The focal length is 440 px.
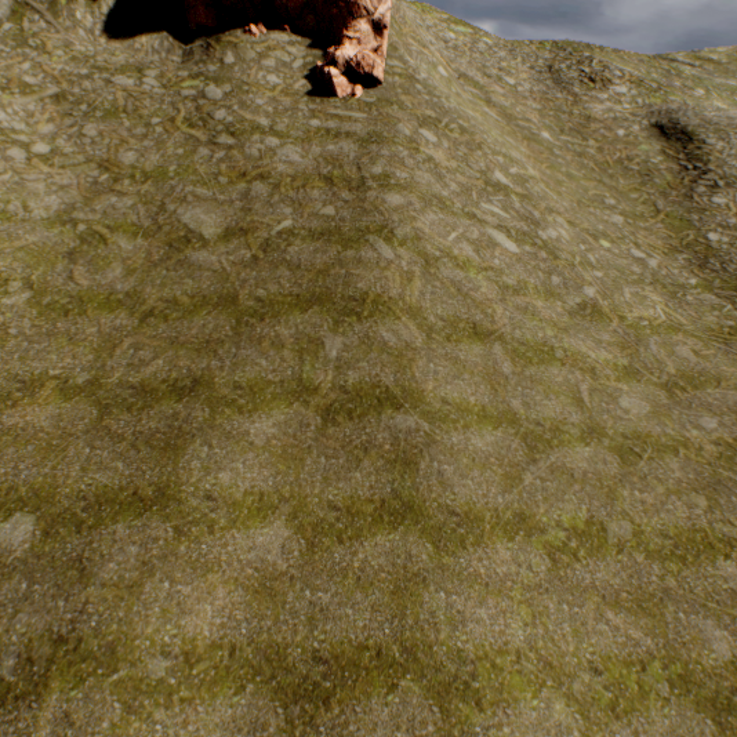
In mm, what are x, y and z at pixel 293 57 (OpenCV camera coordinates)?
(-3833, -16016, 22132)

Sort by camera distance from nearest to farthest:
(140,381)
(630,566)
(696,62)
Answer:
(630,566) → (140,381) → (696,62)

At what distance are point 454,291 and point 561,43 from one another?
4167 cm

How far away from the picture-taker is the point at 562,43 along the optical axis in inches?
1607

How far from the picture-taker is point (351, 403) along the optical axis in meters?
12.6

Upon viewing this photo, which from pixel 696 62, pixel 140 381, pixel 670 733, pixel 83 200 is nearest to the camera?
pixel 670 733

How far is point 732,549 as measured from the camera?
11.7 m

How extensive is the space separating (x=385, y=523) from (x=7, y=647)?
26.1ft

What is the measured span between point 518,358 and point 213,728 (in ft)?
40.4

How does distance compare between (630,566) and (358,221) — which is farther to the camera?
(358,221)

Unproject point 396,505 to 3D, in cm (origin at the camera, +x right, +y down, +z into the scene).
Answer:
(74, 344, 1131)

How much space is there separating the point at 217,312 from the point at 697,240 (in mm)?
23962

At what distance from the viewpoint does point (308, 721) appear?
8876 millimetres

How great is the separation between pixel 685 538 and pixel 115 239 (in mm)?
20218

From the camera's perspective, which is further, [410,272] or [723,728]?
[410,272]

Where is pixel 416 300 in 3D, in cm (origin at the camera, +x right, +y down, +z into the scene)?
(163, -232, 1472)

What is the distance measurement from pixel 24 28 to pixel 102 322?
55.1 feet

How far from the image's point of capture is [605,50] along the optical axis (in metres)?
41.3

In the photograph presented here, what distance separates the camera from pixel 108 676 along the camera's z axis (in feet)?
29.6

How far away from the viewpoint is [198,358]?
43.6 ft

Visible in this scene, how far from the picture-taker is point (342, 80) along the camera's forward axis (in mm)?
20585

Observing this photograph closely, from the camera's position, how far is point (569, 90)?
111 ft

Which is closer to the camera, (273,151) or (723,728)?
(723,728)
